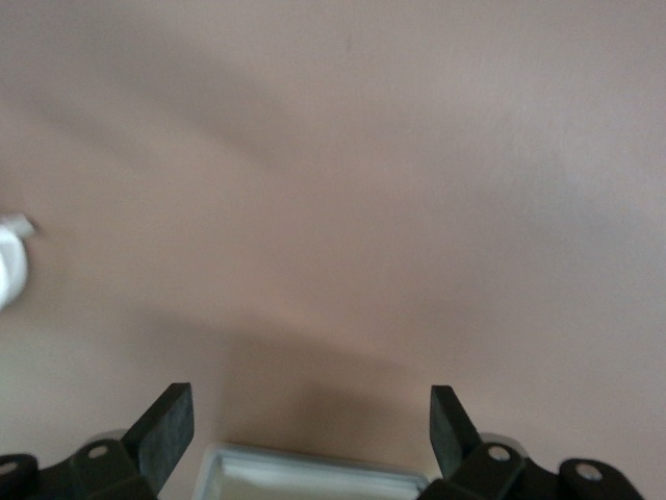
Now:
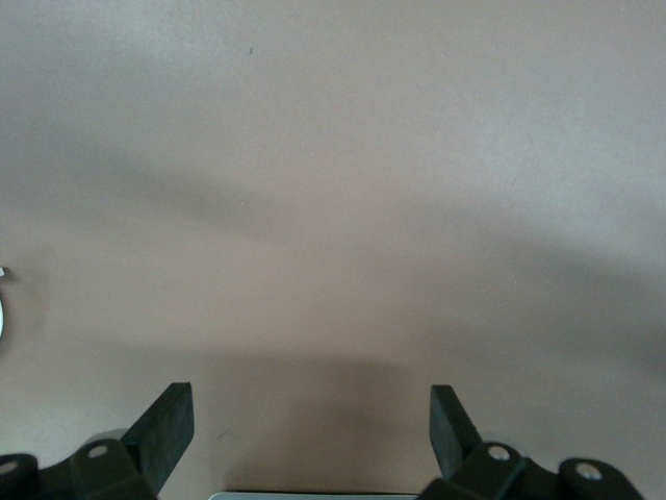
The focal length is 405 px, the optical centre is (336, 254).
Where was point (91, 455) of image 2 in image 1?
on the gripper
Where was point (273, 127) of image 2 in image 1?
[353, 136]
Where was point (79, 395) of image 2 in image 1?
[98, 351]
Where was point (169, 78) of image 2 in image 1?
[251, 61]
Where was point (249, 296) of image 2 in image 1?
[288, 292]
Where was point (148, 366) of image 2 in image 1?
[173, 337]
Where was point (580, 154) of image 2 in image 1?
[650, 221]
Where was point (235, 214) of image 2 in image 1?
[293, 214]
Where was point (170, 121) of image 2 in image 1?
[242, 107]
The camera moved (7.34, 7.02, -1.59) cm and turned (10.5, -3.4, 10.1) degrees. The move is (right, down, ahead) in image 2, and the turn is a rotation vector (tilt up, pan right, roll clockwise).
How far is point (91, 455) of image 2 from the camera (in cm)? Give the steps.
Same point in image 1: it moves with the camera, so can't triangulate
Estimated depth ~ 10.2 cm
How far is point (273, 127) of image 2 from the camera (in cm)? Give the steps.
Same point in image 1: (353, 136)
Lens distortion: small
Corrected for the turn = (353, 136) rotated by (-10.5, 3.4, -10.1) degrees = (362, 210)
Shift in x = 362 - 273 = 89 px
Pixels from centre = 362 - 336 = 26 px
Depth = (focal length * move right - pixels from centre * move ahead) / shift = (405 * 7.34 - 26 * (-1.59)) / 89 = (2972.7 - (-41.34)) / 89 = 3014.04 / 89 = 33.9 cm
